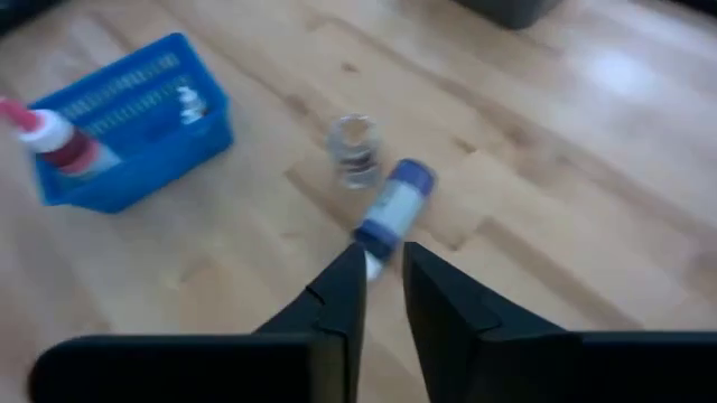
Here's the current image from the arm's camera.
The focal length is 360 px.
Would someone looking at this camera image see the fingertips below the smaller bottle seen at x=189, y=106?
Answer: yes
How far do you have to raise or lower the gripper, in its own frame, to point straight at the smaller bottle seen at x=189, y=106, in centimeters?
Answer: 2.3 up
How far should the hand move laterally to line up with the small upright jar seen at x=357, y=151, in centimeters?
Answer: 1.2 to the left
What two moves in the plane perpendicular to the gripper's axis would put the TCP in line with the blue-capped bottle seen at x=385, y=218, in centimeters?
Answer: 0.8 to the right, 4.7 down
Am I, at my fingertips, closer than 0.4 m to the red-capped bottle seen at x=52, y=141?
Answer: yes
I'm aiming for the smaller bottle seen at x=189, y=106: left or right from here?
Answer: left
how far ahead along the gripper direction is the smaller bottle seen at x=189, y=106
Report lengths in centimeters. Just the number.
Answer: 22.6
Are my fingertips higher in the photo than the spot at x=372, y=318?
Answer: yes
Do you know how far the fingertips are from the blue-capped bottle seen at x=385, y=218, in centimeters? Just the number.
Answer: 15.1
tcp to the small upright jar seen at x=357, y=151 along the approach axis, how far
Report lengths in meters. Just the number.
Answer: 0.166
